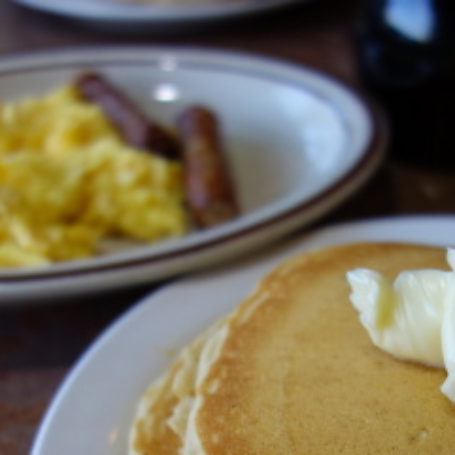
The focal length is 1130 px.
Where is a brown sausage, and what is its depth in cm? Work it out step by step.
Position in the image: (206, 168)
Opposite edges: (193, 106), (216, 223)
Apparent size = sqrt((216 - 193)^2 + (223 - 106)^2) = 119 px
True size ≈ 4.4 cm
Depth = focal length * true size / apparent size = 1130 * 4.4 / 119 = 41.8 cm
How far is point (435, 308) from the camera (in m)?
0.278
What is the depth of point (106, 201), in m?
0.412
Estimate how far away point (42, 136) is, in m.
0.451
